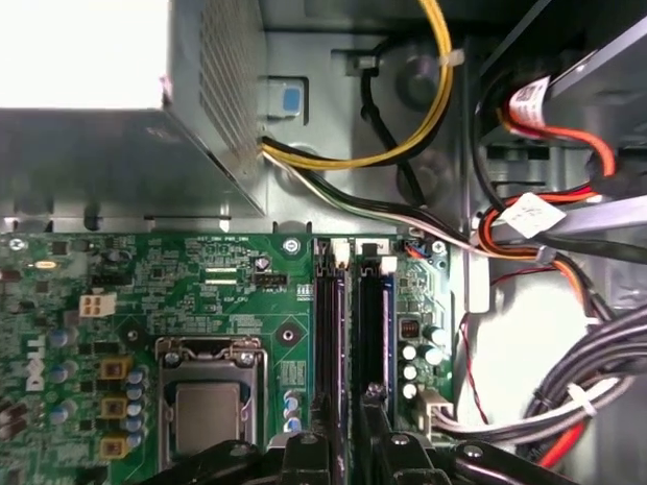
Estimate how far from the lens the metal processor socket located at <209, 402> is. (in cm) approx. 19.2cm
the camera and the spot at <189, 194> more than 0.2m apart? no
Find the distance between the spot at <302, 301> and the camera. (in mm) approx. 203mm
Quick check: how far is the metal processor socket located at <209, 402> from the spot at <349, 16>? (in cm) approx. 19.9cm
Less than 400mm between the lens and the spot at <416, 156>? yes
